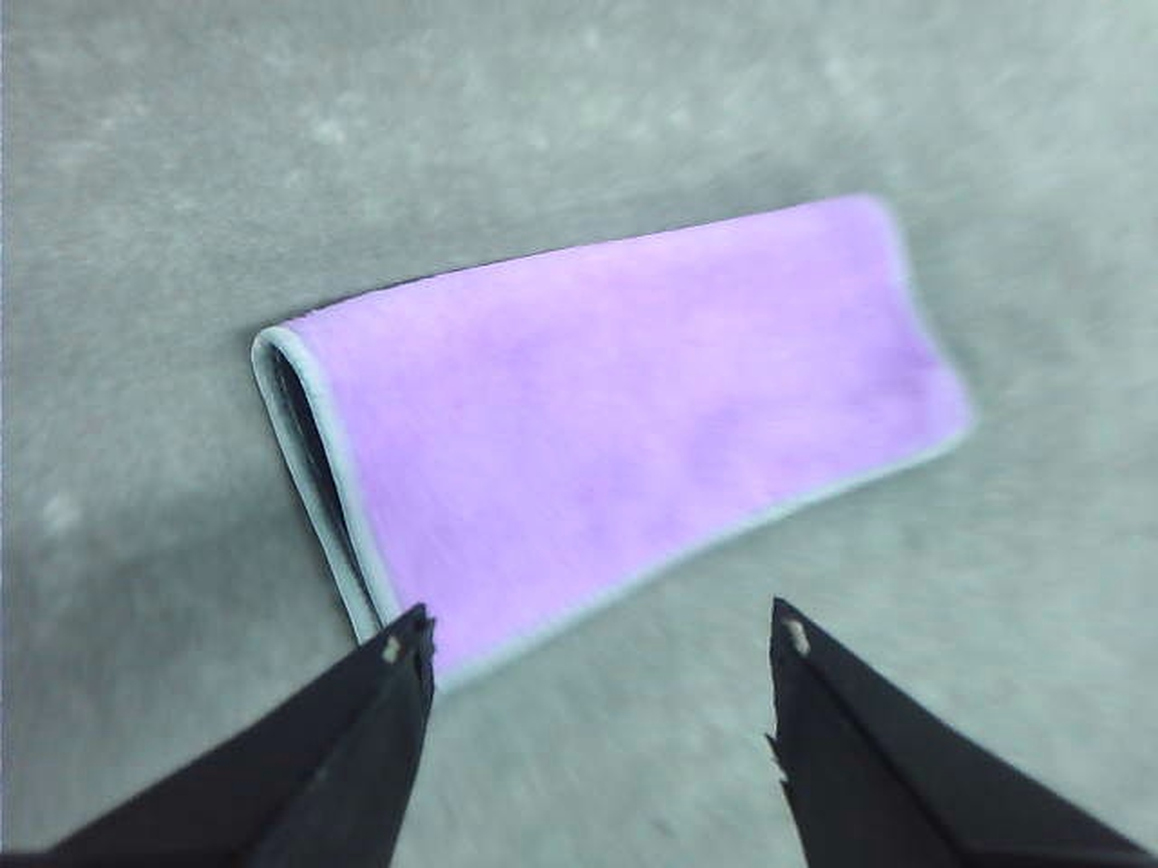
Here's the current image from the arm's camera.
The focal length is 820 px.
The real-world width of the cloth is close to 4.4 in.
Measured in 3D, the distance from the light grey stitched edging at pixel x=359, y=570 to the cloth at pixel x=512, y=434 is 2.4 in.
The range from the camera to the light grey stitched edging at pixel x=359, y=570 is 9.1 in.
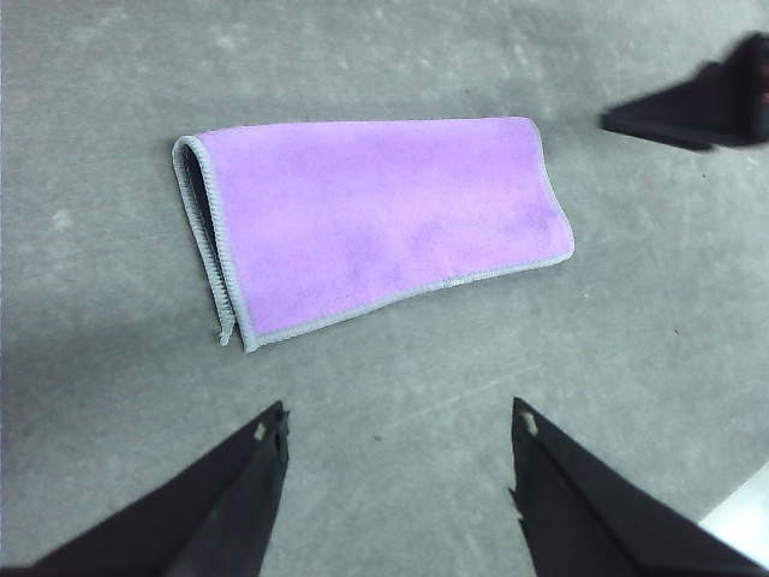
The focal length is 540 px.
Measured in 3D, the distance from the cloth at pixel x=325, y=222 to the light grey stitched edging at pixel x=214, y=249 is 2.5 in.
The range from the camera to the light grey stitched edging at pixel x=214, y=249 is 11.1 in.
